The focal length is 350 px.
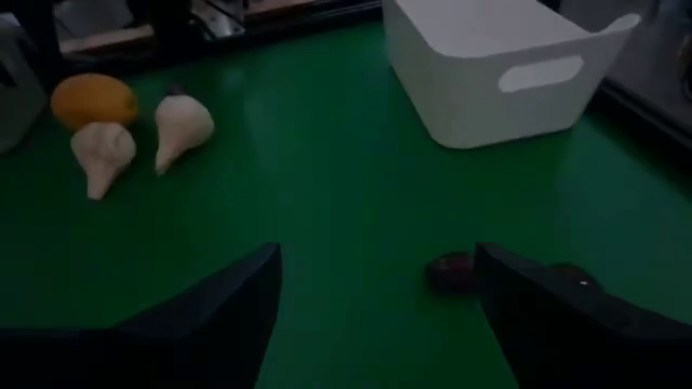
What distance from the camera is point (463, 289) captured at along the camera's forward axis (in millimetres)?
194

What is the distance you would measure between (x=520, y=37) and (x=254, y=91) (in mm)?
271

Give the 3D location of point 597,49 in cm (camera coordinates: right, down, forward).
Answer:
(16.2, -9.7, 22.8)

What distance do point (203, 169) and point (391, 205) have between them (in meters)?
0.164

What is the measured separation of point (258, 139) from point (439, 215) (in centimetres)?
17.5

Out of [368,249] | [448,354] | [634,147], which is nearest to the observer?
[448,354]

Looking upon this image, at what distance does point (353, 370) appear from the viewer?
177mm

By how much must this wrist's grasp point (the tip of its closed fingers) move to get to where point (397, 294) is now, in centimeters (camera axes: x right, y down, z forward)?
(1.7, 3.8, 9.3)

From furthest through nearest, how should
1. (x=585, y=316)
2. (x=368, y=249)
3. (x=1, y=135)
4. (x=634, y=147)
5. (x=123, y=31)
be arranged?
(x=123, y=31)
(x=1, y=135)
(x=634, y=147)
(x=368, y=249)
(x=585, y=316)

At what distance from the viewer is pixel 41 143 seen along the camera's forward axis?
1.154ft

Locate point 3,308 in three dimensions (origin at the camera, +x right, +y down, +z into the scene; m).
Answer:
(-0.220, 0.071, 0.223)

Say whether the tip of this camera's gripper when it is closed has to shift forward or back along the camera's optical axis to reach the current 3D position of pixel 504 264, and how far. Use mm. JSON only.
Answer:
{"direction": "back", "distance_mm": 20}

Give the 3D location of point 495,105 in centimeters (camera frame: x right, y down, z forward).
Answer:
(10.6, -6.6, 25.3)

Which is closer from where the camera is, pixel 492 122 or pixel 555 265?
pixel 555 265

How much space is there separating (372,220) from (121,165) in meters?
0.209

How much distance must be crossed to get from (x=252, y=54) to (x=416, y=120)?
0.810 ft

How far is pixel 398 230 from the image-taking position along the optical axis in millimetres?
233

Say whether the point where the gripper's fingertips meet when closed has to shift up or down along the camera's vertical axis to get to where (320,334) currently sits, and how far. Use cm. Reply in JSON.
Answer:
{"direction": "down", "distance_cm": 5.6}

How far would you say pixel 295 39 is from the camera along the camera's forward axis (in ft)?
1.505

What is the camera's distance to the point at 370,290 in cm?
20.6

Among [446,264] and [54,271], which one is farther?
[54,271]

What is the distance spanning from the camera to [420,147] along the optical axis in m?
0.289

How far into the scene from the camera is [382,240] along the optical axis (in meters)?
0.230

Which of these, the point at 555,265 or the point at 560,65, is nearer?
the point at 555,265

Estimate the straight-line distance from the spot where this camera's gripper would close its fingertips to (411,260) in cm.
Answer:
11.3

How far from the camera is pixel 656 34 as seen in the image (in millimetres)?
1946

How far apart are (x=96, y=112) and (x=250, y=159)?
0.147 m
